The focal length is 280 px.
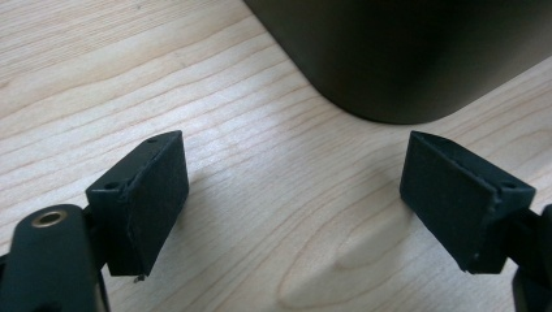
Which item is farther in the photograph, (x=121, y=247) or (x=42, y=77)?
(x=42, y=77)

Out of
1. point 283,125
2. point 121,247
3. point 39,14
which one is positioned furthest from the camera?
point 39,14

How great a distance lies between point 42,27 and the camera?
0.133 meters

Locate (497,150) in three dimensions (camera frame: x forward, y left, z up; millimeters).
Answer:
(110, -87, 2)

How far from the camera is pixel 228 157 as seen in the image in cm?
10.6

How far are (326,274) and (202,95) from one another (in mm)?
83

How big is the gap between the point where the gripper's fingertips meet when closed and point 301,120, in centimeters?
1.2

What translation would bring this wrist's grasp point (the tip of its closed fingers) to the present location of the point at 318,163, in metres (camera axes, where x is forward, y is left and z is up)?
(-0.002, -0.011, -0.007)

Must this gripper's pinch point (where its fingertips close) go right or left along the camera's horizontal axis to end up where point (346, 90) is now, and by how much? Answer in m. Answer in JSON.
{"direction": "right", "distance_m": 0.021}

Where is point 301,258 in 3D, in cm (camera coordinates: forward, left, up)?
(9.2, -0.8, -3.3)

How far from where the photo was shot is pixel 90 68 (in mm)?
123

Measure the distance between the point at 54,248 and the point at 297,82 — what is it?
3.87 inches

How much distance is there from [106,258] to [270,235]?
0.049 metres

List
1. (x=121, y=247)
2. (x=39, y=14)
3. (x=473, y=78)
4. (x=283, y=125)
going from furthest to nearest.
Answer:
(x=39, y=14) → (x=283, y=125) → (x=473, y=78) → (x=121, y=247)

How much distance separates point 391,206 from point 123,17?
0.148 metres

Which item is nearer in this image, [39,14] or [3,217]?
[3,217]

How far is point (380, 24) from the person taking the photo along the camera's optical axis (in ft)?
0.246

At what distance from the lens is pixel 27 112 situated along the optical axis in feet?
0.373

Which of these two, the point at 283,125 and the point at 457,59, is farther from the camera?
the point at 283,125

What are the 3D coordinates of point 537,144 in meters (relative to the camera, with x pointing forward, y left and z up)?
(0.111, -0.104, 0.005)

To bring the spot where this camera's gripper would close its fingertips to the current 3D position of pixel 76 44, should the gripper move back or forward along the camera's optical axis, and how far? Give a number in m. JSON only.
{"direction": "forward", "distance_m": 0.021}

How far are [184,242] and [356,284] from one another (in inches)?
2.24

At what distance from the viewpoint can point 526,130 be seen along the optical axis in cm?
11.4

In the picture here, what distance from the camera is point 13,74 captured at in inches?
4.77

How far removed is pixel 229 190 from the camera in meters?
0.101

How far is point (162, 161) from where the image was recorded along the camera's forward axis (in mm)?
74

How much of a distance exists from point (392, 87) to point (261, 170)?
0.053 metres
